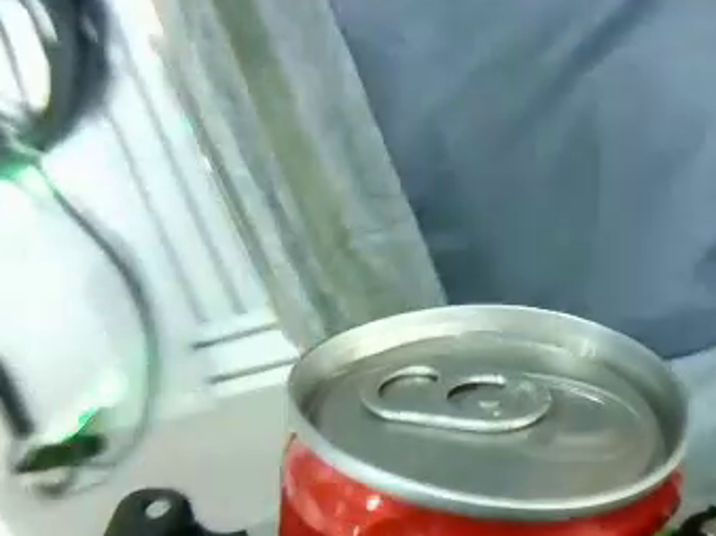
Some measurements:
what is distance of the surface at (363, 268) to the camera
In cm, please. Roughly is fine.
Its depth is about 33 cm.
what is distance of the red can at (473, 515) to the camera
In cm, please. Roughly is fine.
Its depth is about 10 cm.
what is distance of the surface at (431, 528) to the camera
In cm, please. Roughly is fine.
Its depth is about 10 cm.
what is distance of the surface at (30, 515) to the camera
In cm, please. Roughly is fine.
Its depth is about 67 cm.
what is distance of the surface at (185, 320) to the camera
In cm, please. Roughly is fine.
Its depth is about 55 cm.
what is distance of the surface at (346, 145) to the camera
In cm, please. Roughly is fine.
Its depth is about 32 cm.
